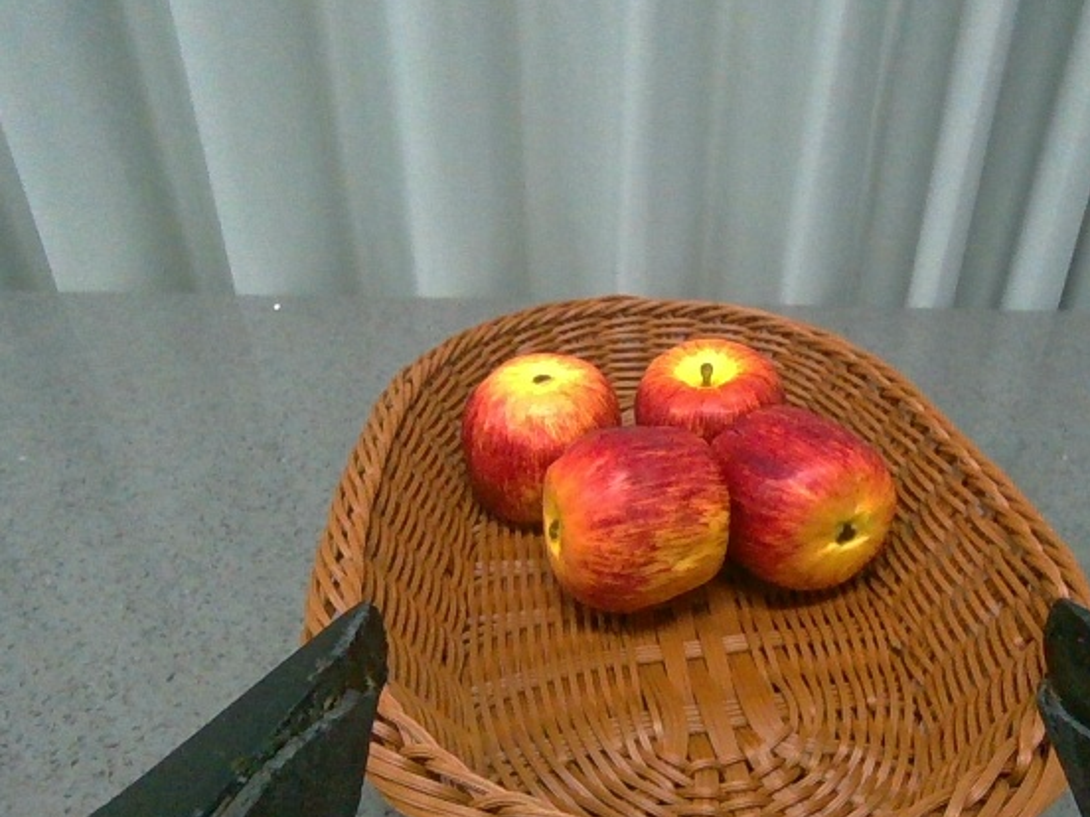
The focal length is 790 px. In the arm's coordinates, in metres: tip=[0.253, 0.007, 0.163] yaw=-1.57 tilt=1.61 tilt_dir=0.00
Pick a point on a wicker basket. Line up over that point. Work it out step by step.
Wicker basket: at (692, 750)
Where the gripper would land: below the picture
Error right in the picture: about 0.015 m
Error up in the picture: about 0.096 m
Picture right, in the arm's axes = (cos(yaw), sin(yaw)) = (cos(-1.57), sin(-1.57)) = (0.001, -1.000)
Picture up, in the arm's axes = (-sin(yaw), cos(yaw)) = (1.000, 0.001)
Move = error right * picture right + error up * picture up = 0.015 * (0.001, -1.000) + 0.096 * (1.000, 0.001) = (0.096, -0.015) m
Goal = tip + move = (0.253, 0.007) + (0.096, -0.015) = (0.349, -0.008) m
Distance to move = sqrt(0.096^2 + (-0.015)^2) = 0.097 m
Lined up to begin with (within 0.02 m)? 0.097 >= 0.02, so no
